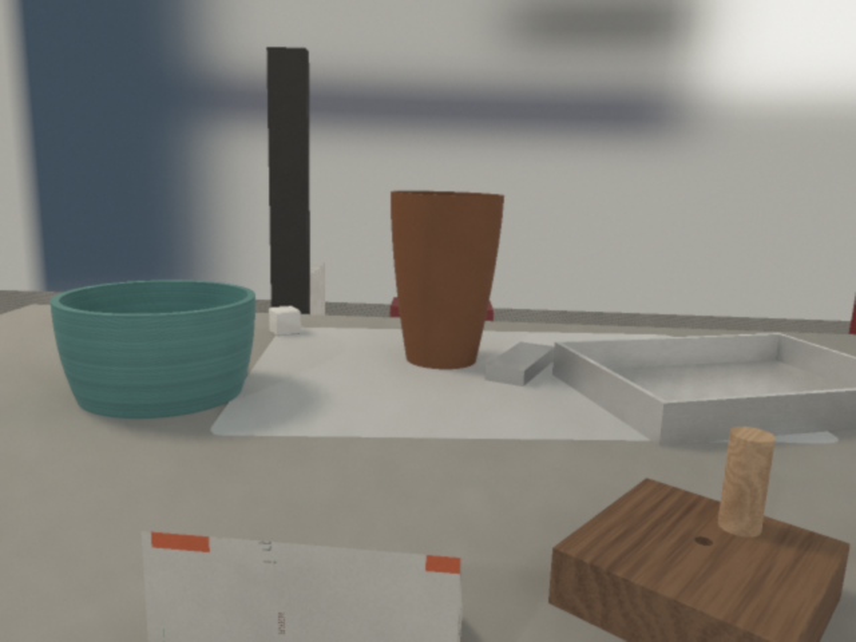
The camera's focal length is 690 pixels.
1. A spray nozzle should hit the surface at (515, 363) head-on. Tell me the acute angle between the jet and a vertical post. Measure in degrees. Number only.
1
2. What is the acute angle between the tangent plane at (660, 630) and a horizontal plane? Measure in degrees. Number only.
90
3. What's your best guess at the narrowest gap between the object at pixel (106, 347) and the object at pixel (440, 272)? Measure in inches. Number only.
4
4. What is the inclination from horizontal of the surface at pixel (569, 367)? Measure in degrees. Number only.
90
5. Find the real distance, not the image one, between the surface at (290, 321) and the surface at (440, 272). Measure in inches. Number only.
7
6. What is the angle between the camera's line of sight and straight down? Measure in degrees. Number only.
77
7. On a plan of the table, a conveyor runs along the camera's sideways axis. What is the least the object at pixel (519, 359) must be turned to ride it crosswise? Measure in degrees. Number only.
25
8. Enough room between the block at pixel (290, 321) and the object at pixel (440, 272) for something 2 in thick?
Yep
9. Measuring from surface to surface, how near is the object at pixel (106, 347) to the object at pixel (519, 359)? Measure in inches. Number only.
7
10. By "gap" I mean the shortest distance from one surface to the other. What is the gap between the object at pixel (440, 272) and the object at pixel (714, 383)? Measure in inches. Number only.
2
